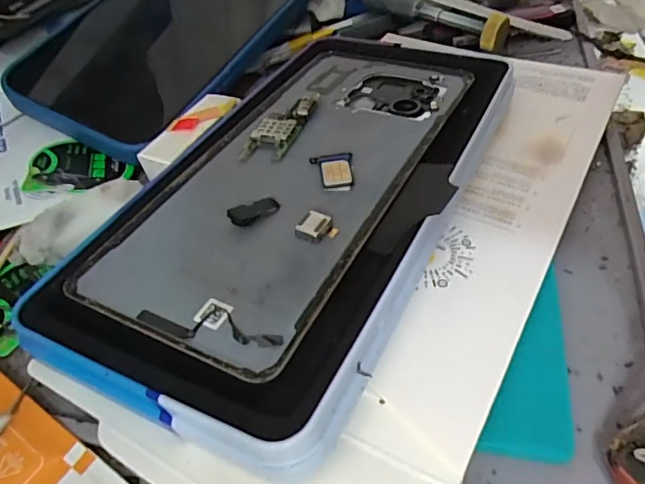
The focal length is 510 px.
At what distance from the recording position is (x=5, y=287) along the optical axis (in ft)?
0.573

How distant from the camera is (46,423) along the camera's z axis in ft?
0.445

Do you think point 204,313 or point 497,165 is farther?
point 497,165

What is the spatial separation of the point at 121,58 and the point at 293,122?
21.6 centimetres

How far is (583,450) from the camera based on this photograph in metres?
0.124

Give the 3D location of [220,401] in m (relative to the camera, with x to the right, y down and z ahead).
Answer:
(-0.023, 0.036, 0.115)

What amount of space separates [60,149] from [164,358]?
127 millimetres

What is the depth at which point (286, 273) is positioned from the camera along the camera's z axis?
14.4 cm

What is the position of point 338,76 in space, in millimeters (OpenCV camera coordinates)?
(7, -73, 226)

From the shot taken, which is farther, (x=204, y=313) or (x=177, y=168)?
(x=177, y=168)

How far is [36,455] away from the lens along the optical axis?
0.425 feet

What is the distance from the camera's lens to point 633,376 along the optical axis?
0.447 ft

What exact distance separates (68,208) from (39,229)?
0.041 feet

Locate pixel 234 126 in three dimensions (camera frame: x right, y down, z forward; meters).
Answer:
(-0.035, -0.046, 0.201)

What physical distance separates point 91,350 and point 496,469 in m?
0.105

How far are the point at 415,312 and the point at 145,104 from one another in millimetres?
309

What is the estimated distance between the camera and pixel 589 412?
13.1 centimetres

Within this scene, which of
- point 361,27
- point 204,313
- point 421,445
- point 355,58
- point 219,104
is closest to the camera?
point 421,445

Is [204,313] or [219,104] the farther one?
[219,104]

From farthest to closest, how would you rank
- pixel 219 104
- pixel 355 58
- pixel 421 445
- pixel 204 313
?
1. pixel 355 58
2. pixel 219 104
3. pixel 204 313
4. pixel 421 445

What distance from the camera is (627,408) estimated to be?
0.131 metres

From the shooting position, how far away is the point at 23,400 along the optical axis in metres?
0.141
